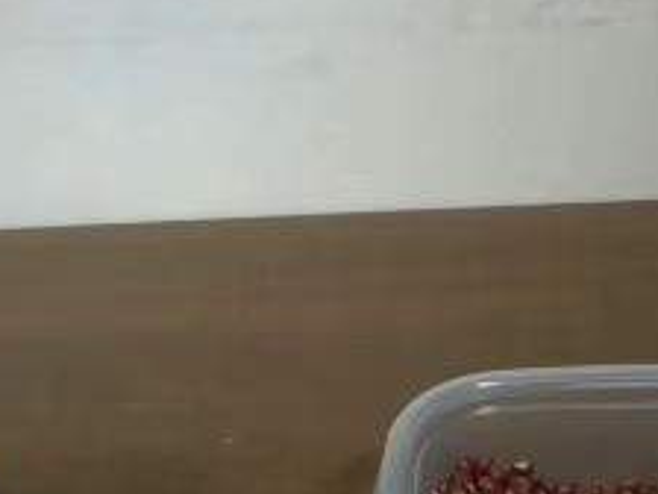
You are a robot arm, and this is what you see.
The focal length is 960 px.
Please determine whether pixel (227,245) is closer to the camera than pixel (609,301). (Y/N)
N
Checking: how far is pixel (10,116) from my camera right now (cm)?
Roughly 63.1 cm
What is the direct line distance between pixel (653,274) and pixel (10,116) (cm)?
Roughly 41.3 cm
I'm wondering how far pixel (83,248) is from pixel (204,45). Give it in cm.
Roughly 15.1 cm
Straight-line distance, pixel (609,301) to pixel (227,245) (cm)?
Roughly 23.9 cm
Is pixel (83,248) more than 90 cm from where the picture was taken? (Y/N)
N
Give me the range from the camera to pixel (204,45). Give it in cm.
Roughly 59.8 cm
